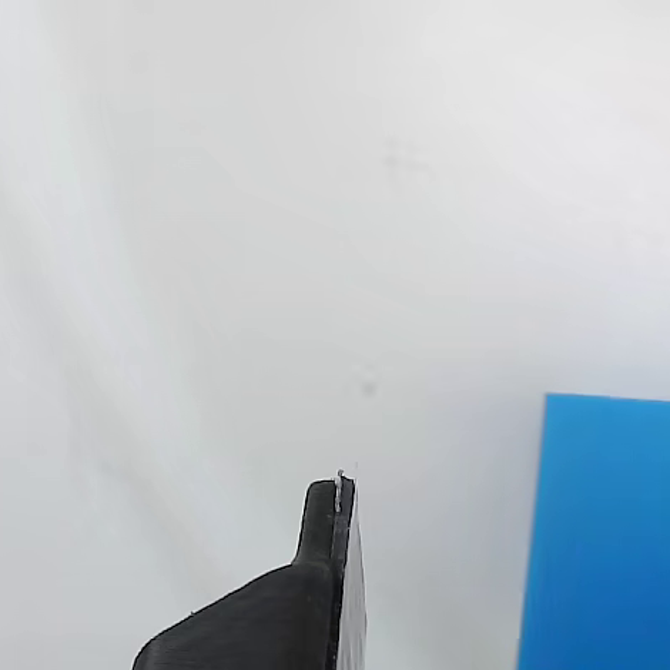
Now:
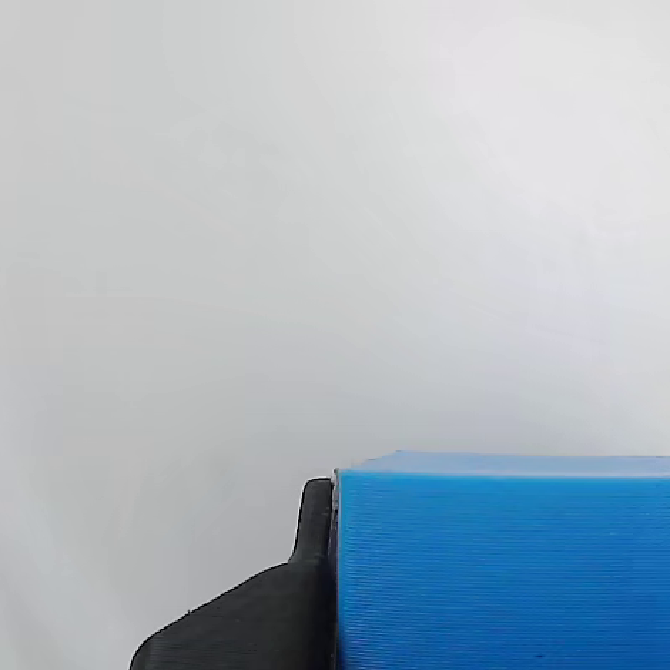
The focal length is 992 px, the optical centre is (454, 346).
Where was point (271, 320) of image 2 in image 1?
[445, 290]
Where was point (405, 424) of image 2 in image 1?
[556, 360]
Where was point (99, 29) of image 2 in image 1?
[272, 73]
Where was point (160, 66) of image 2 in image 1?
[330, 100]
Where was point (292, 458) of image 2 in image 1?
[470, 395]
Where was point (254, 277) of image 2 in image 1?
[428, 258]
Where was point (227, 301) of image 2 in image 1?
[408, 279]
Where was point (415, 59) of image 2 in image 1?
[534, 82]
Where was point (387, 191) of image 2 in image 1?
[524, 185]
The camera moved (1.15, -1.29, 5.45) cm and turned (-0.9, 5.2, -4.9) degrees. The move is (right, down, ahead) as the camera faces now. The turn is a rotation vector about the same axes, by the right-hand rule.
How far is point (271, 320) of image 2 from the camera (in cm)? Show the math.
Same point in image 1: (445, 290)
Lens distortion: small
Corrected for the turn = (445, 290) rotated by (0.9, -5.2, 4.9) degrees = (360, 270)
Shift in x = 360 - 271 = 89 px
Pixels from centre = 360 - 454 = -94 px
Depth = (focal length × move right - pixels from centre × move ahead) / shift = (992 × 1.15 - (-94) × 5.45) / 89 = (1140.8 - (-512.3)) / 89 = 1653.1 / 89 = 18.6 cm
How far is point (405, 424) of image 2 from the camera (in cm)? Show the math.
Same point in image 1: (556, 360)
Lens distortion: small
Corrected for the turn = (556, 360) rotated by (0.9, -5.2, 4.9) degrees = (465, 349)
Shift in y = 349 - 424 = -75 px
Pixels from centre = 349 - 346 = 3 px
Depth = (focal length × move down - pixels from centre × move ahead) / shift = (992 × (-1.29) - 3 × 5.45) / (-75) = (-1279.68 - 16.35) / (-75) = -1296.03 / (-75) = 17.3 cm
